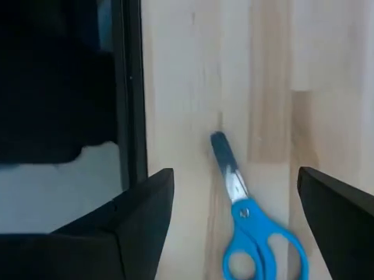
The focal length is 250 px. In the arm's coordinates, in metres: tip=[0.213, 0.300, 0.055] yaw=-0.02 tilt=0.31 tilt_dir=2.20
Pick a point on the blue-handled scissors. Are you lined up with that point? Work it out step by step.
Blue-handled scissors: at (247, 226)
Spot straight below the gripper: (251, 156)
Gap right in the image ≈ -0.001 m
Gap up in the image ≈ -0.047 m
Image right, in the arm's axes = (cos(yaw), sin(yaw)) = (cos(-0.02), sin(-0.02)) = (1.000, -0.020)
Image up, in the arm's axes = (-sin(yaw), cos(yaw)) = (0.020, 1.000)
Move = gap right × image right + gap up × image up = -0.001 × (1.000, -0.020) + (-0.047) × (0.020, 1.000) = (-0.002, -0.047) m
Target = tip + move = (0.213, 0.300) + (-0.002, -0.047) = (0.211, 0.253) m
Distance to move = √((-0.002)² + (-0.047)²) = 0.047 m
Lined up (within 0.02 m)? 0.047 ≥ 0.02, so no
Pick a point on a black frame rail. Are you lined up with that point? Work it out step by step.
Black frame rail: at (130, 93)
Spot straight below the gripper: (251, 156)
Gap right in the image ≈ -0.083 m
Gap up in the image ≈ 0.041 m
Image right, in the arm's axes = (cos(yaw), sin(yaw)) = (cos(-0.02), sin(-0.02)) = (1.000, -0.020)
Image up, in the arm's axes = (-sin(yaw), cos(yaw)) = (0.020, 1.000)
Move = gap right × image right + gap up × image up = -0.083 × (1.000, -0.020) + 0.041 × (0.020, 1.000) = (-0.082, 0.043) m
Target = tip + move = (0.213, 0.300) + (-0.082, 0.043) = (0.131, 0.343) m
Distance to move = √((-0.082)² + 0.043²) = 0.093 m
Lined up (within 0.02 m)? 0.093 ≥ 0.02, so no
